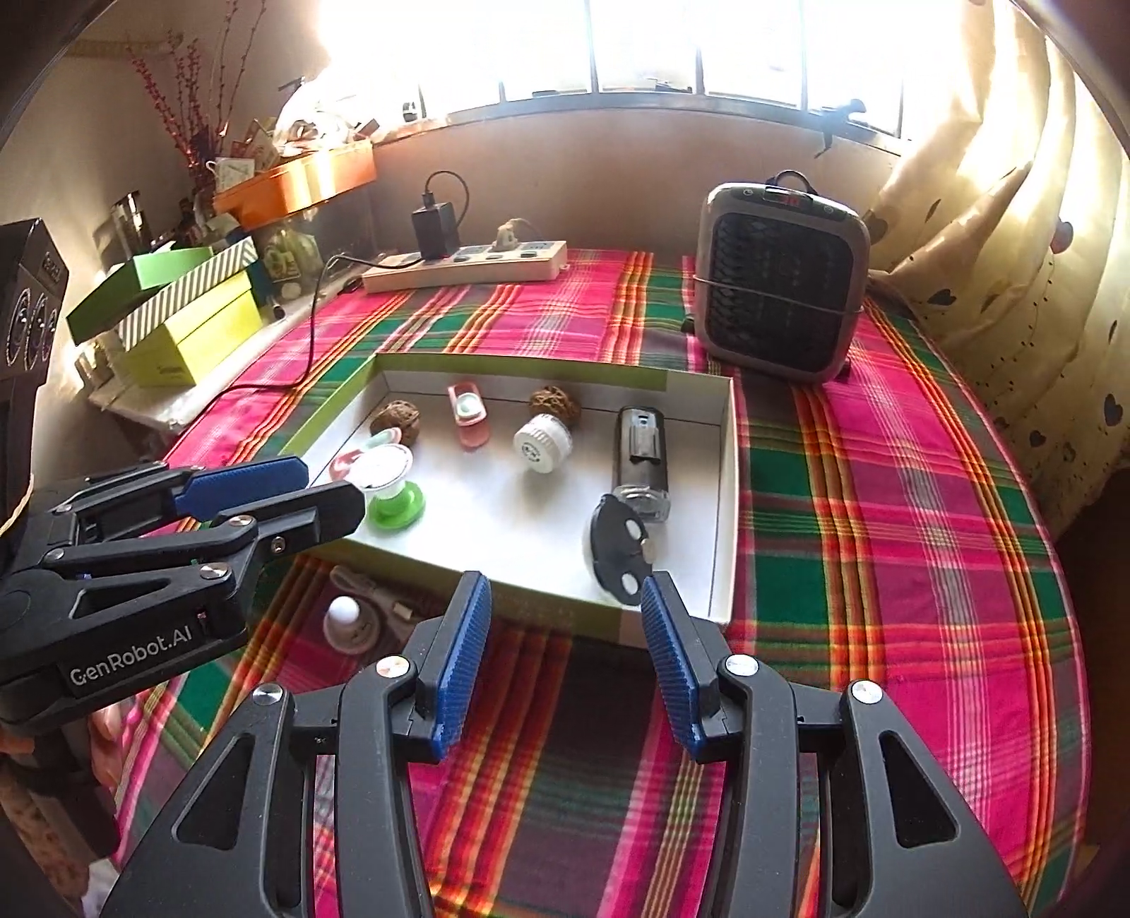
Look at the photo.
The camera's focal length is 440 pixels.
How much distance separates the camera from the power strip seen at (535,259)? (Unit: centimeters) 42.1 cm
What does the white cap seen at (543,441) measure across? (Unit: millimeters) 27 mm
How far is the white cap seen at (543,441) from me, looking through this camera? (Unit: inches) 8.4 in
